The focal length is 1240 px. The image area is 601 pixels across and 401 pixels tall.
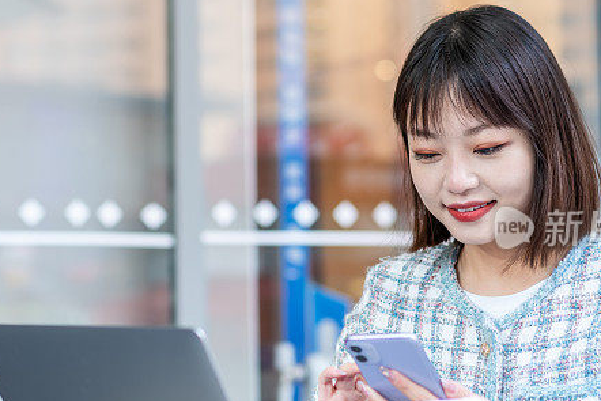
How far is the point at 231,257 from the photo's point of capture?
353 centimetres

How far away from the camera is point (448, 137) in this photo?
1.51m

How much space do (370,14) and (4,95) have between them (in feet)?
3.95

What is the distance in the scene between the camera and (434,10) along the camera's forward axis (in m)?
3.98

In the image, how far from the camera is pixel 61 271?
3331mm

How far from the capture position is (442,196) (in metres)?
1.54

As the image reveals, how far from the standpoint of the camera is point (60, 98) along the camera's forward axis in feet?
11.0

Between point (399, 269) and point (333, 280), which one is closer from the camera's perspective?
point (399, 269)

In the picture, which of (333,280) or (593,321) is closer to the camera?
(593,321)

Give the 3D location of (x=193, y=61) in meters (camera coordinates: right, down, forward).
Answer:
(-0.30, -0.39, 3.45)

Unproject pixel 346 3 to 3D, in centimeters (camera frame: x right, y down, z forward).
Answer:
(14, -61, 385)

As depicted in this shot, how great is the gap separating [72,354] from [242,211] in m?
2.42

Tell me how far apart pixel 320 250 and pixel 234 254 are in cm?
30

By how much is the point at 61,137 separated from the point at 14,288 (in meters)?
0.43

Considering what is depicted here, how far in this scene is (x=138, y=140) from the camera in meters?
3.42

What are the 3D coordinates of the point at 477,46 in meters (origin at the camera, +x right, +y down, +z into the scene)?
(0.21, -0.19, 1.51)

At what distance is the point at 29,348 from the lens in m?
1.19

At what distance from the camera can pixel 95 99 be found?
340cm

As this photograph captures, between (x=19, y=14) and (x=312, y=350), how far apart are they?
50.7 inches

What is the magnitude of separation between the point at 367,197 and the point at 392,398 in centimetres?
261

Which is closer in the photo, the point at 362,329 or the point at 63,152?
the point at 362,329
